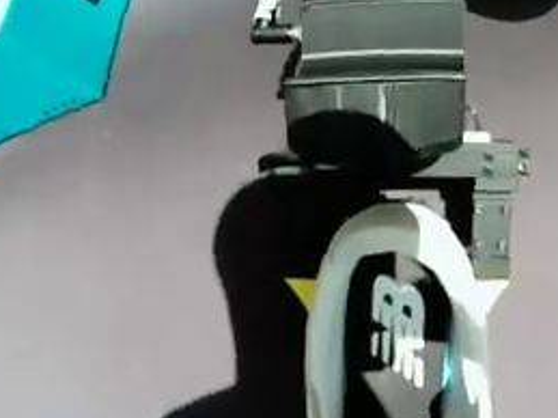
Question: Taking the flat dark insole seen at (401, 341) as the reference, how far behind it is pixel (222, 35) in depth?
Answer: 5.2 inches

Question: What distance separates the flat dark insole seen at (401, 341) from pixel (113, 289)?
Answer: 9.2 inches

Question: Okay, pixel (113, 289) versus pixel (70, 110): which one's closer to the camera?
Answer: pixel (113, 289)

